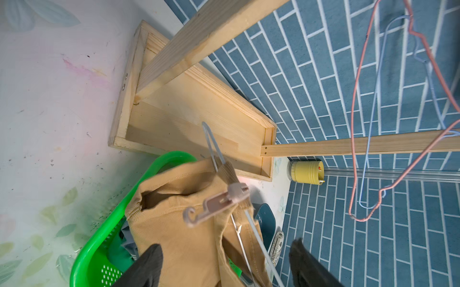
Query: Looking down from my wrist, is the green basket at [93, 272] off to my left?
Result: yes
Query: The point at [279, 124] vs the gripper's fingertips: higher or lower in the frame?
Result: higher
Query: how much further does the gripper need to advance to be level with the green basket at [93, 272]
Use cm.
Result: 9.0 cm
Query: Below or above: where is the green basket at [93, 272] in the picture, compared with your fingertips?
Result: below
